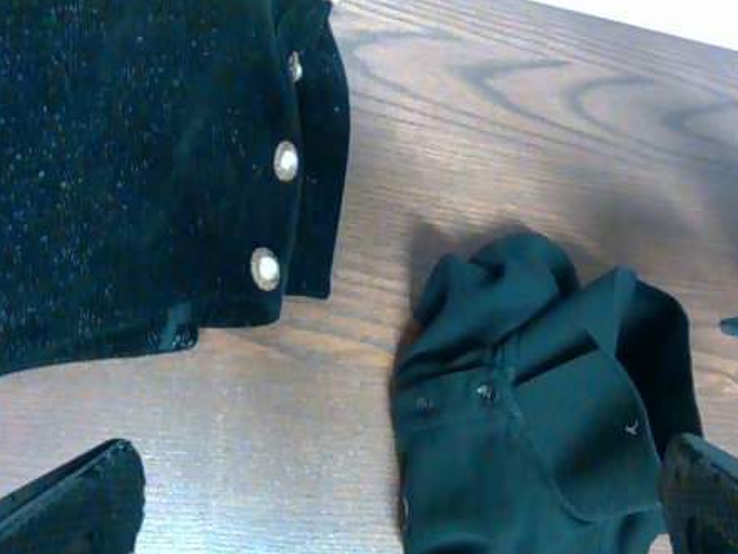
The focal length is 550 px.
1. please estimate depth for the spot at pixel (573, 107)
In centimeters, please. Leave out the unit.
47.0
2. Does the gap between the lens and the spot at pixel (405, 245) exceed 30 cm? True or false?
True
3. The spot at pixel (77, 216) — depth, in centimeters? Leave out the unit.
30.6
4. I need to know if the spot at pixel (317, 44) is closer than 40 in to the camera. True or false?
True
